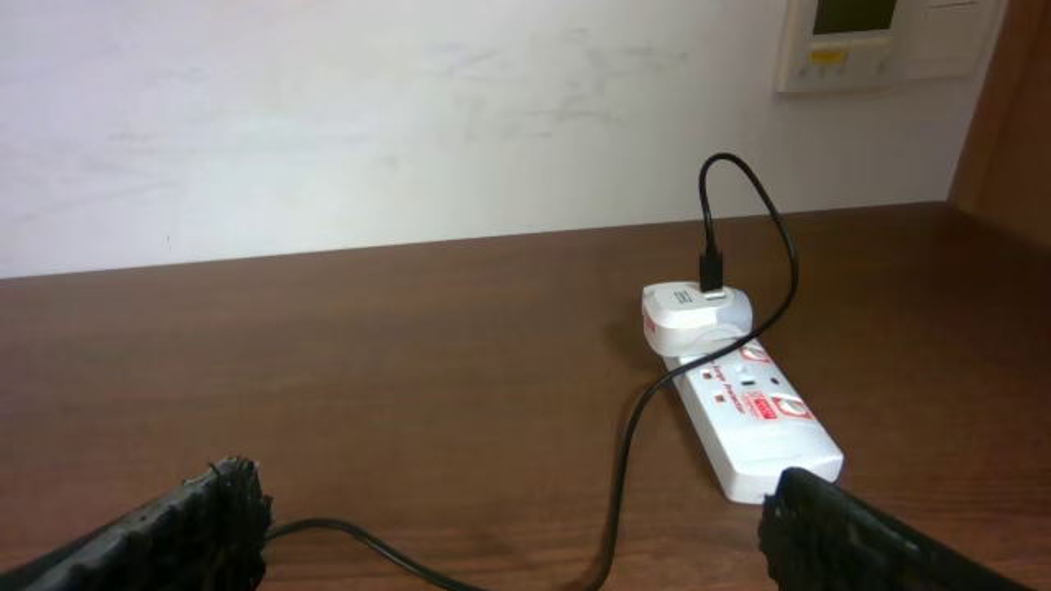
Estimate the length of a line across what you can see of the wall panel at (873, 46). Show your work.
Actual size ~ 21.9 cm
Endpoints: (780, 46), (984, 46)
Apparent size = 984 - 780 = 204 px
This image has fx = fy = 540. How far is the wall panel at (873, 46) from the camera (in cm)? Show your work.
Depth = focal length * actual size / apparent size = 540 * 21.9 / 204 = 58.0 cm
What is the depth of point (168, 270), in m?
0.600
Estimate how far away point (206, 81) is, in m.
0.523
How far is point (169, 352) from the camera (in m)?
0.454
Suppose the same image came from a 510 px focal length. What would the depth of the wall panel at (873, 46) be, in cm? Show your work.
Depth = focal length * actual size / apparent size = 510 * 21.9 / 204 = 54.8 cm
